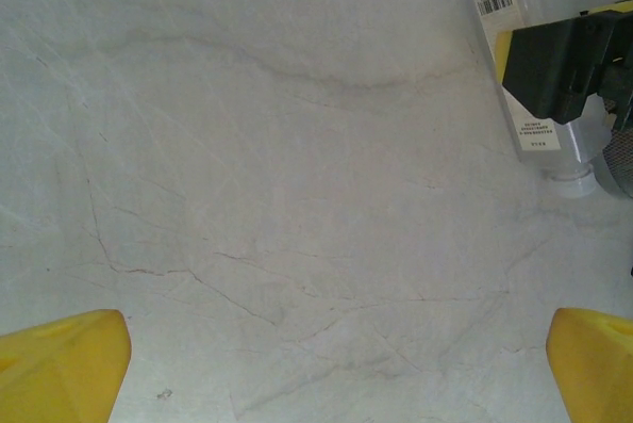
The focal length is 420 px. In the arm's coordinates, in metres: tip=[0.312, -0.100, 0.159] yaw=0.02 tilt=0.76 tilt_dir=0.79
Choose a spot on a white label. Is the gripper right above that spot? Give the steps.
White label: at (497, 7)
Where the gripper would land: (179, 256)
Offset right in the picture ≈ 0.224 m
Offset up in the picture ≈ 0.171 m
Picture right, in the arm's axes = (cos(yaw), sin(yaw)) = (cos(0.02), sin(0.02)) = (1.000, 0.020)
Picture up, in the arm's axes = (-sin(yaw), cos(yaw)) = (-0.020, 1.000)
Move = offset right × picture right + offset up × picture up = 0.224 × (1.000, 0.020) + 0.171 × (-0.020, 1.000) = (0.221, 0.175) m
Goal = tip + move = (0.312, -0.100) + (0.221, 0.175) = (0.533, 0.075) m
Length of the move = √(0.221² + 0.175²) = 0.282 m
Lined up (within 0.02 m)? 0.282 ≥ 0.02, so no
